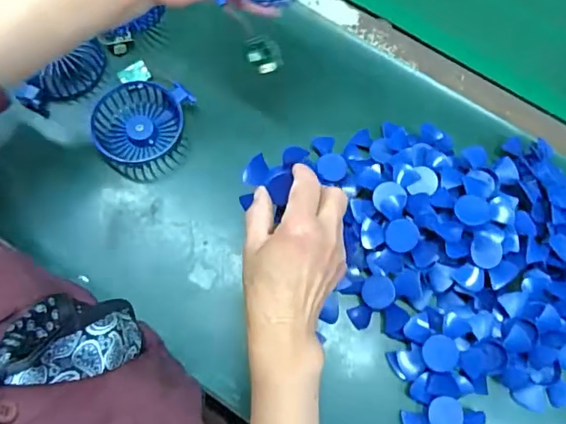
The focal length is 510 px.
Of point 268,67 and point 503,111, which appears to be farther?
point 503,111

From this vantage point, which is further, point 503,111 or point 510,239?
point 503,111

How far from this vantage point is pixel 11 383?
0.270 m

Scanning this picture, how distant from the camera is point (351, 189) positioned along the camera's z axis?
51.4 centimetres

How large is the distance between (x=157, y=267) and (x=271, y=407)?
0.671 ft

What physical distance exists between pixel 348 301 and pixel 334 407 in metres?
0.098

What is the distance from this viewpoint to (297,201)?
0.383 metres

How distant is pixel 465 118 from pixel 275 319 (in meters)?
0.317

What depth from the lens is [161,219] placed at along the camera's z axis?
0.511 metres

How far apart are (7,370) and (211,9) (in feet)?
1.412

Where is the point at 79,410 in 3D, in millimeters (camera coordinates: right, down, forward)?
(-113, 111, 290)

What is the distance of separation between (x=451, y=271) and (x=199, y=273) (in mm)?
240

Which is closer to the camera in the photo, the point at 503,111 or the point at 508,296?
the point at 508,296

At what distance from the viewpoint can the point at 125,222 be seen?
509 millimetres

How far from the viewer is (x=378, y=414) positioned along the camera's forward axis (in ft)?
1.570

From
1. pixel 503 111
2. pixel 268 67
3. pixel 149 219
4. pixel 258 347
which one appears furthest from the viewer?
pixel 503 111

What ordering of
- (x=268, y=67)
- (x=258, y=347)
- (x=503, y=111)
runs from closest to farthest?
1. (x=258, y=347)
2. (x=268, y=67)
3. (x=503, y=111)

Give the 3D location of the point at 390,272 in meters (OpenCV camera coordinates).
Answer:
(0.102, 0.057, 0.489)

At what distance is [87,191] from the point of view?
0.515m

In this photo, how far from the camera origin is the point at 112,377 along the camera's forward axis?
1.050 feet

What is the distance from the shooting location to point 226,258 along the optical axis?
50.1cm

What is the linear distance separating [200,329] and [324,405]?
136mm

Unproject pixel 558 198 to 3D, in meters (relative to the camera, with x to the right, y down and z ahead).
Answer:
(0.259, -0.013, 0.482)
